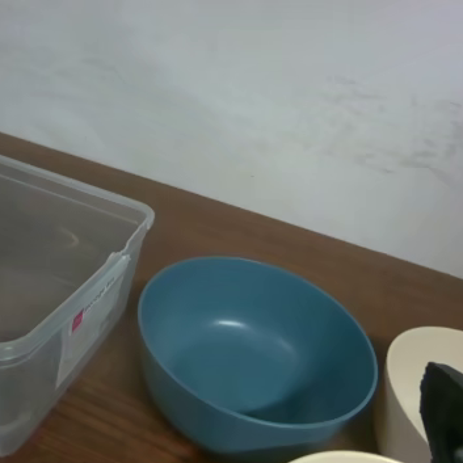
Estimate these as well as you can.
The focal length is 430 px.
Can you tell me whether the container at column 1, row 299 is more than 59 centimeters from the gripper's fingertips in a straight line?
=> no
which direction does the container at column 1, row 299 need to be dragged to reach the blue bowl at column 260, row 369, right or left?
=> right
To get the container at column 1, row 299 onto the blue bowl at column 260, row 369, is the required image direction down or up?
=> down
